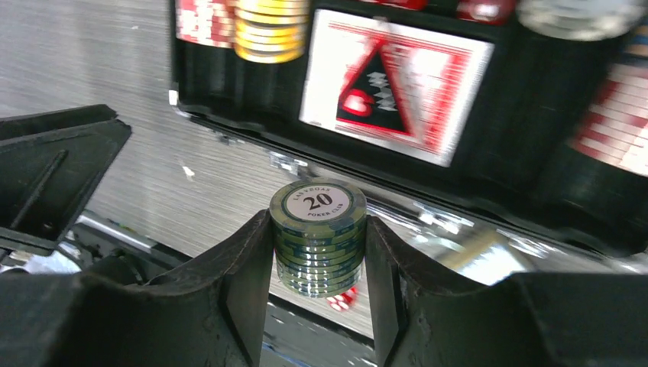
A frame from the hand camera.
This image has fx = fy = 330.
(1) What is the Euclidean distance between the spot at pixel (125, 112) and the spot at pixel (61, 310)? Use metres.
Solution: Around 0.338 m.
(2) Distance between the spot at pixel (587, 202) and the spot at pixel (34, 82) please
Use metres.
Solution: Around 0.504 m.
(3) Depth estimate for the spot at pixel (609, 158), please. Use metres.
Solution: Around 0.137 m.
(4) I'd like the distance from the camera to the spot at pixel (125, 112). Use metres.
Solution: Around 0.315 m.
